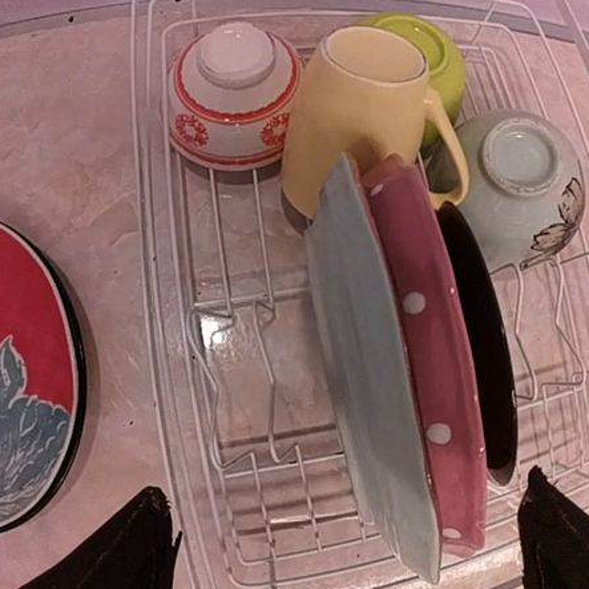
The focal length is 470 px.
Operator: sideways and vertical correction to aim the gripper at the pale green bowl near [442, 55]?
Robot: right 2.9 inches, up 3.8 inches
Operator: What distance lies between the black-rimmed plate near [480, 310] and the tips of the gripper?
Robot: around 4.4 inches
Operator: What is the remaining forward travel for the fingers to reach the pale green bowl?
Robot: around 10.9 inches
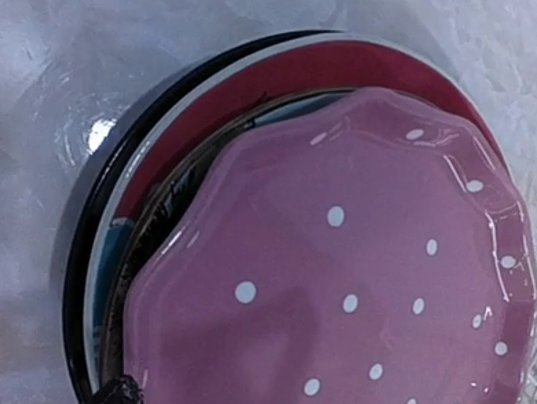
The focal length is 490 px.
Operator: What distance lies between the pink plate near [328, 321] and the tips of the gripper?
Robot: around 2.7 inches
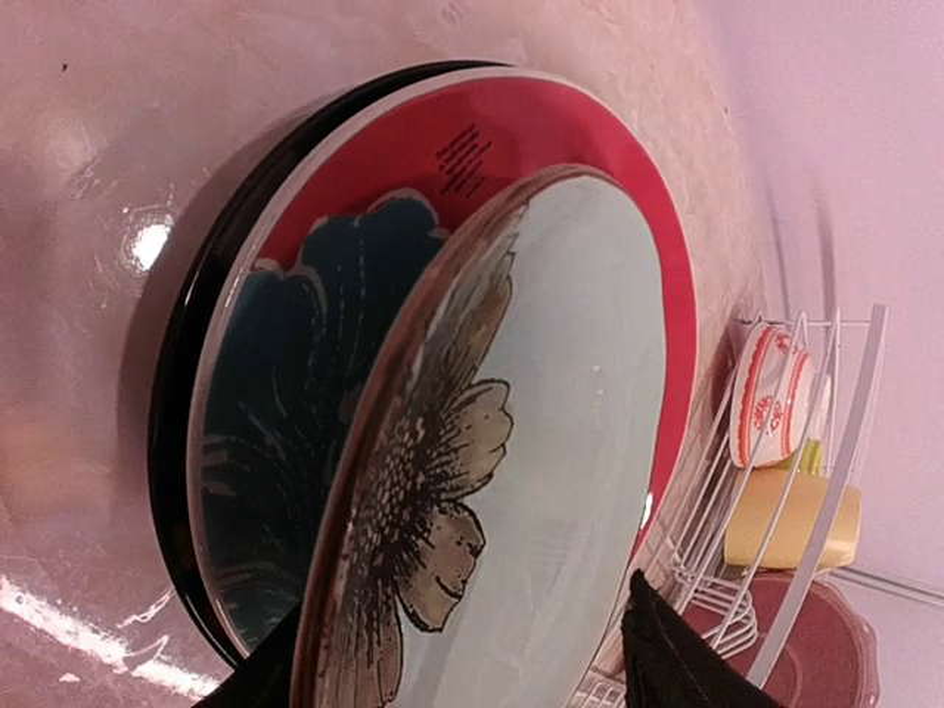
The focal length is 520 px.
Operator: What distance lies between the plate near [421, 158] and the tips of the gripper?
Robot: around 3.9 inches
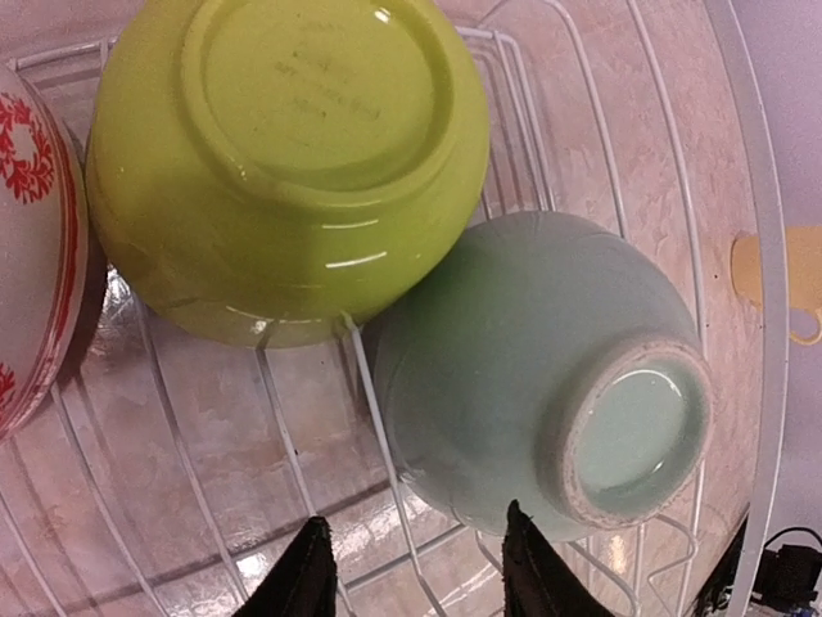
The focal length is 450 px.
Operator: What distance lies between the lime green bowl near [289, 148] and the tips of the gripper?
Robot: around 3.4 inches
